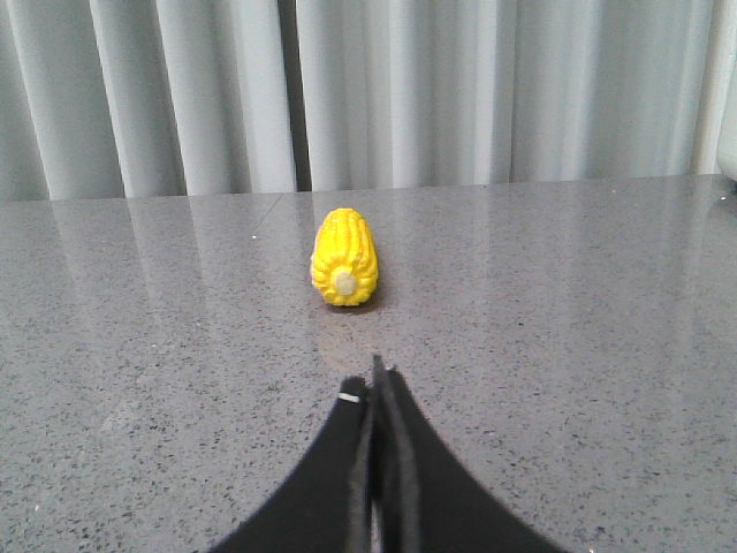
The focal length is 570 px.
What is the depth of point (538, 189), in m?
0.725
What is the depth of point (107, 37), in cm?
72.4
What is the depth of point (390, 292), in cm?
43.9
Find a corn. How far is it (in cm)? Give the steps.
Location: (343, 270)
Endpoints: (312, 256), (375, 256)
Size in the image = 375 - 312 = 63 px
Real size ≈ 4.6 cm
Distance from the camera = focal length × real size / size in the image = 570 × 4.6 / 63 = 41.6 cm
